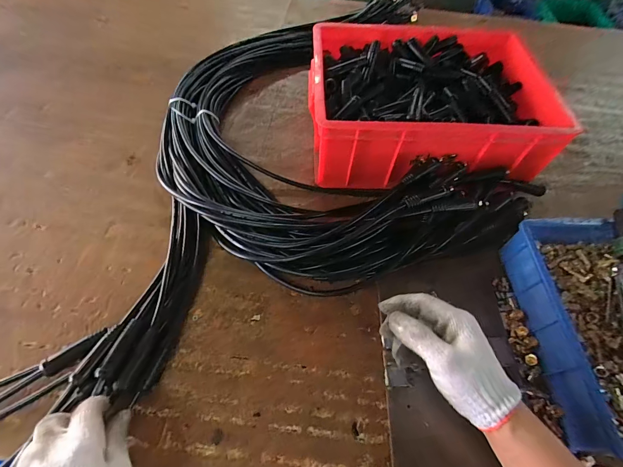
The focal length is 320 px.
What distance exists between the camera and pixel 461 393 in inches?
12.15

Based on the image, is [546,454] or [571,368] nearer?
[546,454]

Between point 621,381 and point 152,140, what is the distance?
2.619 feet

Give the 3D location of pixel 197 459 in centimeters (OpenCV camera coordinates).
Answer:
(-12.9, 25.7, 36.8)

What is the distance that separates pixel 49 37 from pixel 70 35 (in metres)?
0.046

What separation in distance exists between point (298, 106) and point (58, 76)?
538 millimetres

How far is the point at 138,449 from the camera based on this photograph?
36.9 cm

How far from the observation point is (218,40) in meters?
0.927

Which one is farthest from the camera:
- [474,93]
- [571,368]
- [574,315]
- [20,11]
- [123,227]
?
[20,11]

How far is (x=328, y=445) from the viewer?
383 millimetres

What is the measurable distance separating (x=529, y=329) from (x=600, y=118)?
1.999 feet

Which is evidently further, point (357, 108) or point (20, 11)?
point (20, 11)

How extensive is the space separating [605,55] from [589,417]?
107.4 centimetres

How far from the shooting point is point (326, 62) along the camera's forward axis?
22.02 inches

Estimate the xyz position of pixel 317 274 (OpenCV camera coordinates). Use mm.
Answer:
(10, 62, 490)

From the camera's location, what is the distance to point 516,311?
45.8 cm

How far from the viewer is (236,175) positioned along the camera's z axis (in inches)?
22.46

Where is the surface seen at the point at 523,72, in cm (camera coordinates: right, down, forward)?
(38.7, -29.4, 59.0)

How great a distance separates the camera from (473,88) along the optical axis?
0.577 metres

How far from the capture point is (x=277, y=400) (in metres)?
0.405

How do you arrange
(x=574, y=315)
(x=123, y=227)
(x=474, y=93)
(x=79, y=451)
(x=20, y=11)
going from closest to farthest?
(x=79, y=451), (x=574, y=315), (x=123, y=227), (x=474, y=93), (x=20, y=11)

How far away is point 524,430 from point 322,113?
0.441m

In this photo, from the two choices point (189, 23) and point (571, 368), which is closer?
point (571, 368)
